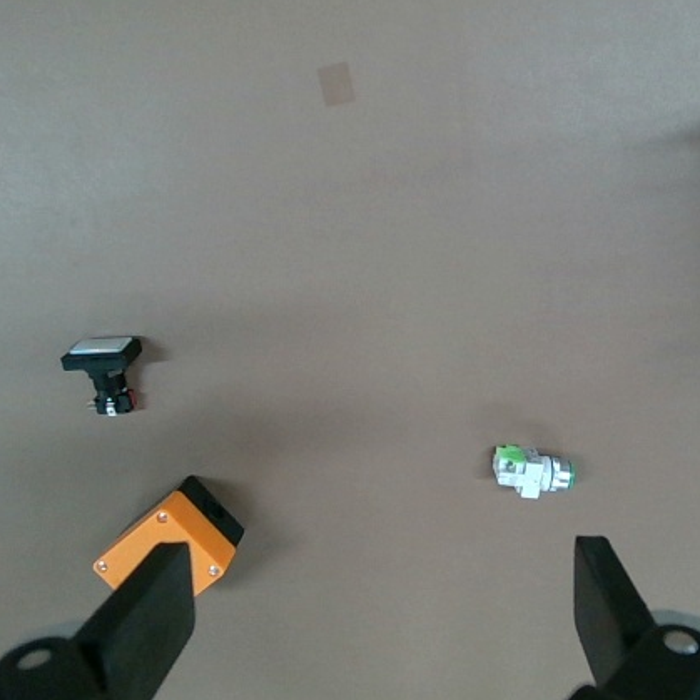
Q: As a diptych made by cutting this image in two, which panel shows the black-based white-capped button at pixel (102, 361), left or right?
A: left
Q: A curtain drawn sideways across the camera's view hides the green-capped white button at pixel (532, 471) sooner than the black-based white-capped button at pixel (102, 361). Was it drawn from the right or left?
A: right
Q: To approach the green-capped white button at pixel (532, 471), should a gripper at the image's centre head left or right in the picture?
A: right
